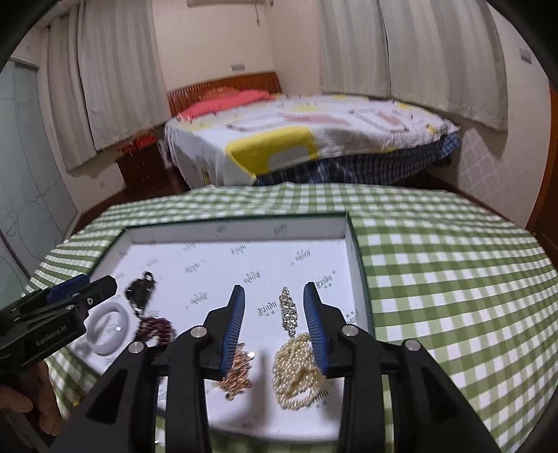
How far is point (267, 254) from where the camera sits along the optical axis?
23.6cm

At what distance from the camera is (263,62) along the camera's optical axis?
6.555ft

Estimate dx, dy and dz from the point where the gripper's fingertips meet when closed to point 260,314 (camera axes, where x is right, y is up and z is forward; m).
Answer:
(-0.012, -0.030, 0.050)

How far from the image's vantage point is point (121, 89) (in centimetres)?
132.9

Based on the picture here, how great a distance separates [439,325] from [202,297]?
0.751ft

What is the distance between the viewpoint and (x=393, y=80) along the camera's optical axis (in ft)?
3.33

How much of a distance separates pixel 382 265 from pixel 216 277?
176mm

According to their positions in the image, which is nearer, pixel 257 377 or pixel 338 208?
pixel 257 377

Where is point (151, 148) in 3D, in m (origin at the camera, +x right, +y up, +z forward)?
(-1.129, 0.840, 1.638)

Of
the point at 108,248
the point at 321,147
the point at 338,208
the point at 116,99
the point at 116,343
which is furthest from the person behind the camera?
the point at 116,99

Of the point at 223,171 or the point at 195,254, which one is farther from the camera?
the point at 223,171

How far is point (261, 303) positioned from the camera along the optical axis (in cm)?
18.7

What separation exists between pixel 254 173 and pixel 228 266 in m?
0.26

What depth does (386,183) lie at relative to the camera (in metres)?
0.70

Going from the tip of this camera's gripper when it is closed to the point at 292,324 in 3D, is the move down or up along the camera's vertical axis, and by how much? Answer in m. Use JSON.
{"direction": "down", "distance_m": 0.034}

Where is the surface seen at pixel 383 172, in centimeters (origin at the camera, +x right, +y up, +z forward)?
(39.0, 23.2, 65.1)

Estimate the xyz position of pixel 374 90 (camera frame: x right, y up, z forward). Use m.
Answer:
(0.750, 1.089, 1.153)

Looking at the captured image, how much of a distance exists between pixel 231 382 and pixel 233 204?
0.29 metres

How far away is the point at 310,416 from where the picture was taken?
10.5cm

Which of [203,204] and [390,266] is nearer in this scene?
[390,266]

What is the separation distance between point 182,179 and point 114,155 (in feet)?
2.92

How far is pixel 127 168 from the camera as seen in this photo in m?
1.59

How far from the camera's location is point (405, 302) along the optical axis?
0.530 feet

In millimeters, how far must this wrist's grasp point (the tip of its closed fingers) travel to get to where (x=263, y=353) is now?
57

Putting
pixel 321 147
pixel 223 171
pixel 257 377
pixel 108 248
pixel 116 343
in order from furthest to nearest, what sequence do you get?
pixel 321 147 > pixel 223 171 > pixel 108 248 > pixel 116 343 > pixel 257 377

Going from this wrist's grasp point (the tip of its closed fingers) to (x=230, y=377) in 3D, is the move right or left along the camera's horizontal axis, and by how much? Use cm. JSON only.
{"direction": "left", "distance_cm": 3.2}

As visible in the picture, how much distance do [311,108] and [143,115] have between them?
1853 millimetres
